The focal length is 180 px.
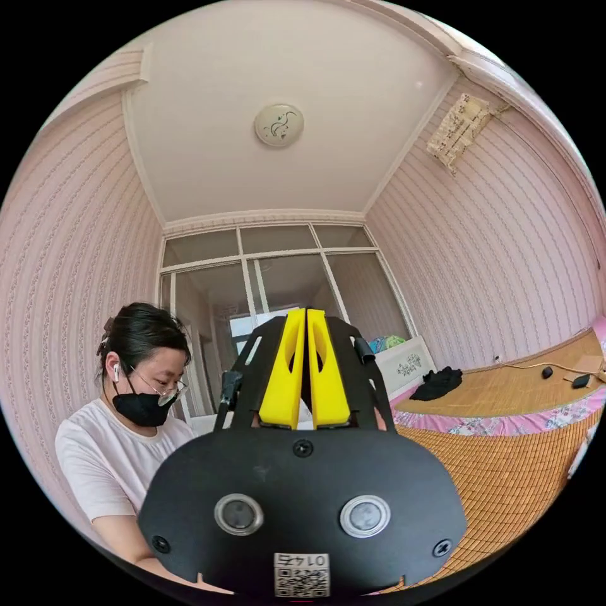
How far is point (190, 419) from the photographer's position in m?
1.394

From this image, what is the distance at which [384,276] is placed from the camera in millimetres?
2392

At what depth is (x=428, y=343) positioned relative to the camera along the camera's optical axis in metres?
1.840

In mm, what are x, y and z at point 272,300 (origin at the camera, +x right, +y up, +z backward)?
(-368, 120, -2067)

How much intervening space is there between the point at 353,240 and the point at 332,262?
585 millimetres

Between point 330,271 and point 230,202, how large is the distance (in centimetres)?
157.0

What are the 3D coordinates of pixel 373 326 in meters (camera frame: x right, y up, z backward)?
(0.929, -0.208, -2.250)

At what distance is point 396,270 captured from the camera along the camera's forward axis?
218.4 centimetres

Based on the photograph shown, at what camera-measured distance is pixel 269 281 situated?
2108 mm

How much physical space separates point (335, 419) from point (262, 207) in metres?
2.559

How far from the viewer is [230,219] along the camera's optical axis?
2064 millimetres

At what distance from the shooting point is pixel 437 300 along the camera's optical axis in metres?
1.659

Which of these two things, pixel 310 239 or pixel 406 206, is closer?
pixel 406 206

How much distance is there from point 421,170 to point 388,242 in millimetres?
1076

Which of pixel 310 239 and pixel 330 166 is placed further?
pixel 310 239

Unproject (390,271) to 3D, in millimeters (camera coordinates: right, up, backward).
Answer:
(1211, 537, -2271)

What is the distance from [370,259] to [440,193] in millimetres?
1350

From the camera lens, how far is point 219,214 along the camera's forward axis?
6.549 ft

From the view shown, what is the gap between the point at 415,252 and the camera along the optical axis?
6.012ft

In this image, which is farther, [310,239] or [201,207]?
[310,239]

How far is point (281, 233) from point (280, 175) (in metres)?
0.801
